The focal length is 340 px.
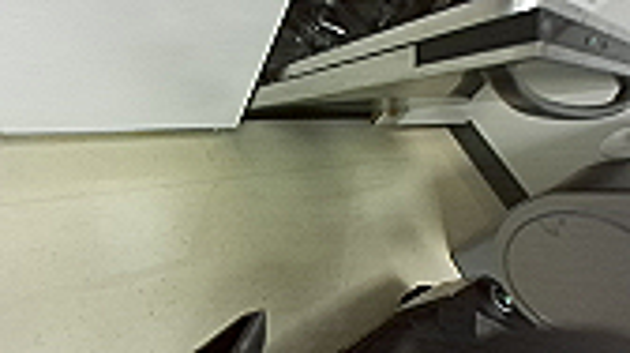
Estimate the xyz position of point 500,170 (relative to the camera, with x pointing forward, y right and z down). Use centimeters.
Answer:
(148.3, 80.8, -2.6)

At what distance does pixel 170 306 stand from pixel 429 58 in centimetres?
67.2

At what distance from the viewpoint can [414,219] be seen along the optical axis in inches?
46.03

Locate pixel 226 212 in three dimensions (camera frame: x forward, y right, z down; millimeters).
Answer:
(878, -226, 91)

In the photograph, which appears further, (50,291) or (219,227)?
(219,227)

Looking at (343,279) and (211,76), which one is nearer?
(211,76)

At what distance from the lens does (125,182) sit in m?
0.809

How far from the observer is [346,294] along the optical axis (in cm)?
89.2

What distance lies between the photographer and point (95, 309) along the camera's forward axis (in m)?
0.656

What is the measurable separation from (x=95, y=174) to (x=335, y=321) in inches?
26.21

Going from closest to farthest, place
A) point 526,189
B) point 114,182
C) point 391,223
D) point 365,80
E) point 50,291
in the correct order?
point 365,80 → point 50,291 → point 114,182 → point 391,223 → point 526,189

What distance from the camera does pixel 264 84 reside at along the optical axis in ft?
2.705

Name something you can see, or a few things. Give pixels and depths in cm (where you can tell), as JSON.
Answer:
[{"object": "speckled cream floor", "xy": [234, 234], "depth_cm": 85.5}, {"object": "white cabinet panel", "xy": [121, 58]}]

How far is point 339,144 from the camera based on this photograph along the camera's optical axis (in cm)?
122.1

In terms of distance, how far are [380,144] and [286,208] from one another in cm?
54.1

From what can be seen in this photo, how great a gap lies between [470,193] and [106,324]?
51.77 inches

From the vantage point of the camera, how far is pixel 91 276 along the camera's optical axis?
2.238ft

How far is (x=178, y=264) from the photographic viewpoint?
761 millimetres
